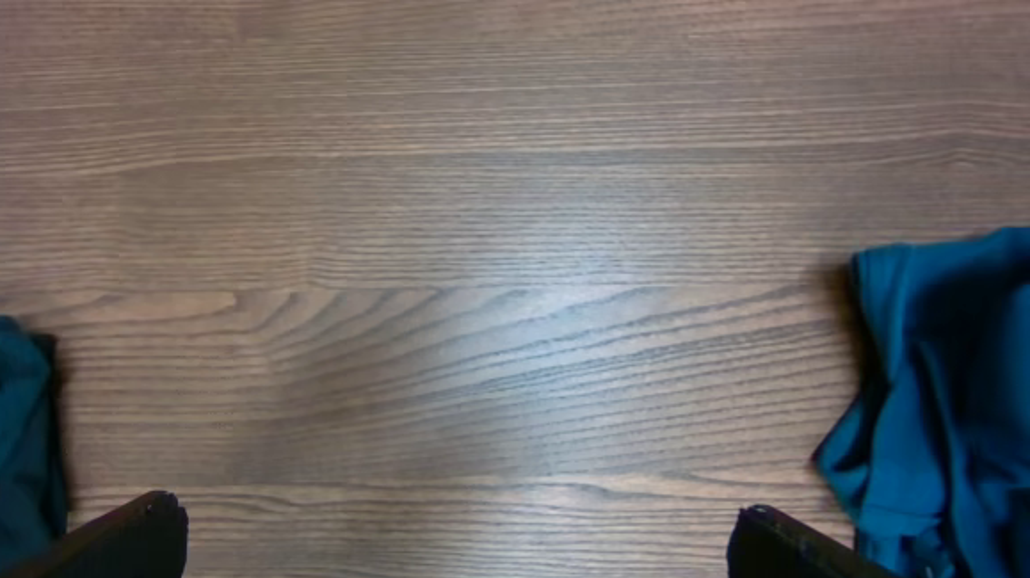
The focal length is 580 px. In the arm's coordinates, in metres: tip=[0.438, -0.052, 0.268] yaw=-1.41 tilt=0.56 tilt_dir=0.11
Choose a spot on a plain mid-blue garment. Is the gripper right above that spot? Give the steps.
Plain mid-blue garment: pixel (925, 450)
Going straight down, the gripper lands at: (447, 418)
Gap right in the image ≈ 0.286 m
Gap up in the image ≈ -0.015 m
Image right, in the arm's axes = (cos(yaw), sin(yaw)) = (cos(-1.41), sin(-1.41)) = (0.160, -0.987)
Image up, in the arm's axes = (-sin(yaw), cos(yaw)) = (0.987, 0.160)
Move = gap right × image right + gap up × image up = 0.286 × (0.160, -0.987) + (-0.015) × (0.987, 0.160) = (0.031, -0.285) m
Target = tip + move = (0.438, -0.052) + (0.031, -0.285) = (0.469, -0.337) m
Length of the move = √(0.031² + (-0.285)²) = 0.287 m
Lined up (within 0.02 m)? 0.287 ≥ 0.02, so no
